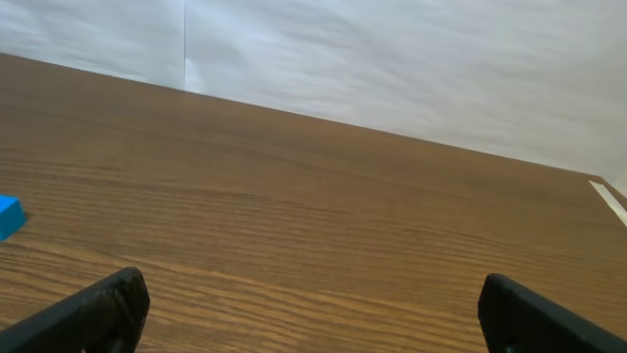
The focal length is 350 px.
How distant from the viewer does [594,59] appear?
553mm

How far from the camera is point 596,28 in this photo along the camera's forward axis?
1.736 feet

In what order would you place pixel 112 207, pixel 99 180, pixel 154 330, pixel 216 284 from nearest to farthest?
pixel 154 330
pixel 216 284
pixel 112 207
pixel 99 180

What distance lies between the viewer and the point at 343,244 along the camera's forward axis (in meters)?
0.37

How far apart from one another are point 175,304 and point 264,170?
8.73 inches

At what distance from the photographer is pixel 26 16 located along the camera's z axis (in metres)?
0.57

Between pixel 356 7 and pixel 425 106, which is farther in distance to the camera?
pixel 425 106

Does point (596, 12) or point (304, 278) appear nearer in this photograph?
point (304, 278)

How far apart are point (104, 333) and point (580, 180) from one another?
2.532ft

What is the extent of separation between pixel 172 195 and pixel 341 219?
188 millimetres

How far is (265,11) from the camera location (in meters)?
0.54

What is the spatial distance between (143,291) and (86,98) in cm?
53.6

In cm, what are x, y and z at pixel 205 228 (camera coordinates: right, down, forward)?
(-10.7, 5.2, 34.5)

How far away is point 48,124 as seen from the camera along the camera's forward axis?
443mm

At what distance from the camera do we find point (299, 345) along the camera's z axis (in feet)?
0.85

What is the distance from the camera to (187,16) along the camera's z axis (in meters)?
0.55

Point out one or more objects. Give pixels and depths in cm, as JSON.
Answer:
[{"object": "plain white wall", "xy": [419, 63], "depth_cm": 57.1}, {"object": "brown wood-grain table", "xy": [345, 223], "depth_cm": 39.6}]

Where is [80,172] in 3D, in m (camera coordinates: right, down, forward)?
(-0.256, -0.005, 0.379)
